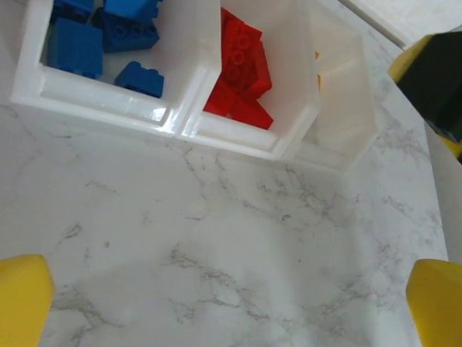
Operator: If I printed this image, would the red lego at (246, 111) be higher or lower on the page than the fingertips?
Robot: higher
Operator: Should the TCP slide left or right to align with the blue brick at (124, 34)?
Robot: left
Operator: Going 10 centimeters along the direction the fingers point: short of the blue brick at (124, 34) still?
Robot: yep
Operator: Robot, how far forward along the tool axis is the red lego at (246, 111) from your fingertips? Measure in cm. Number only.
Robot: 26.6
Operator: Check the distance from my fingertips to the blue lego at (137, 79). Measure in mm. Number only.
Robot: 221
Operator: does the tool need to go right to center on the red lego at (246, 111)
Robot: yep
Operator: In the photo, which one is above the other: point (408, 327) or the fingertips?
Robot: the fingertips
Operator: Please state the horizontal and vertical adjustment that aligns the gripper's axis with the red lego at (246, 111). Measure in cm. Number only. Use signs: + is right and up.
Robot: (1.5, -5.5)
